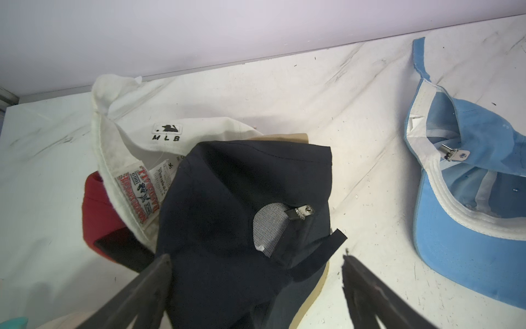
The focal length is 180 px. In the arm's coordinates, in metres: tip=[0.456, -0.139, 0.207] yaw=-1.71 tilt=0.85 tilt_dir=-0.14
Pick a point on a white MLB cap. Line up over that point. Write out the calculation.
White MLB cap: pixel (170, 134)
Where the gripper would land: (258, 250)
Offset right in the picture: about -0.096 m
Offset up in the picture: about 0.114 m
Picture right, in the arm's axes = (cos(yaw), sin(yaw)) = (cos(-1.71), sin(-1.71)) = (-0.139, -0.990)
Picture up, in the arm's axes = (-sin(yaw), cos(yaw)) = (0.990, -0.139)
Move = offset right * picture right + offset up * picture up = -0.096 * (-0.139, -0.990) + 0.114 * (0.990, -0.139) = (0.126, 0.079) m
New position = tip + move = (0.456, -0.139) + (0.126, 0.079) = (0.582, -0.060) m
Distance to move = sqrt(0.126^2 + 0.079^2) = 0.149 m
Lined up to begin with (within 0.02 m)? 0.149 >= 0.02, so no
